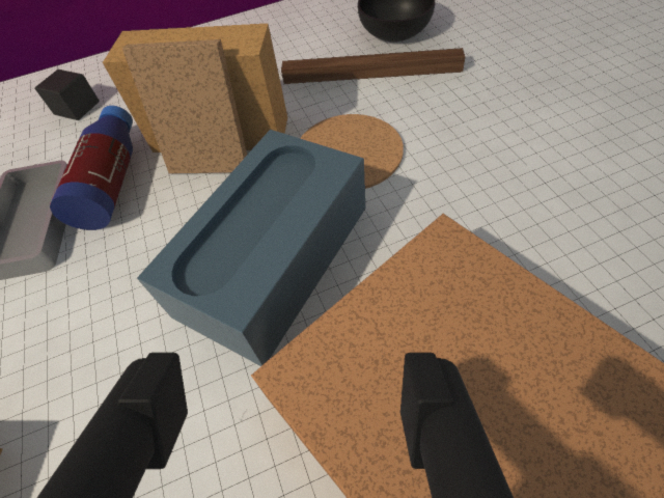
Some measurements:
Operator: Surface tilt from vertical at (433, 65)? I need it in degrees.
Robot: approximately 0 deg
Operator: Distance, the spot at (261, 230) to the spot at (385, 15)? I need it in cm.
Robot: approximately 39.2 cm
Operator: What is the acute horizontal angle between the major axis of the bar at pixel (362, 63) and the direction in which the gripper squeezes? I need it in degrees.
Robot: approximately 1 deg
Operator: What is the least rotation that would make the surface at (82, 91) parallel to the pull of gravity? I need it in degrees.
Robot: approximately 0 deg
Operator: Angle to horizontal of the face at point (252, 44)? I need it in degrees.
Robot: approximately 0 deg
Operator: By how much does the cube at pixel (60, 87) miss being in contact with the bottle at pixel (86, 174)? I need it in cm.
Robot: approximately 6.0 cm
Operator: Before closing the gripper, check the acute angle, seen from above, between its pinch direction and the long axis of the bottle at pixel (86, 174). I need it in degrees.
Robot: approximately 87 deg
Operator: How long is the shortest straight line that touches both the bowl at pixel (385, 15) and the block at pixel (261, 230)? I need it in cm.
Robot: approximately 22.7 cm
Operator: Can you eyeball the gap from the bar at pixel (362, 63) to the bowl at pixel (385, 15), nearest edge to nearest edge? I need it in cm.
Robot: approximately 3.3 cm
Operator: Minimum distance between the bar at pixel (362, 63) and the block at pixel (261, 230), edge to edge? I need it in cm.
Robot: approximately 15.1 cm
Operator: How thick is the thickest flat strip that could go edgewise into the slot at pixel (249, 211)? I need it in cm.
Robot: approximately 4.3 cm
